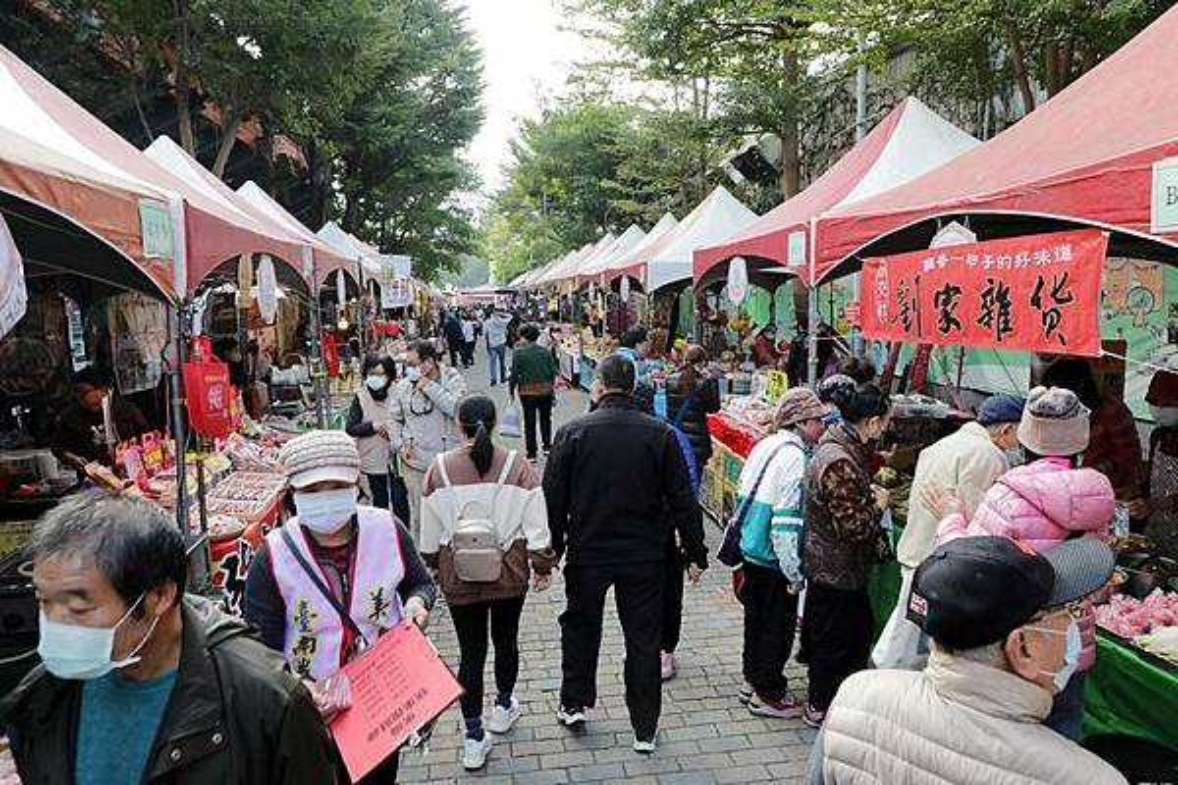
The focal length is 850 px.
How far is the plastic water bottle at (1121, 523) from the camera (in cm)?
452.3
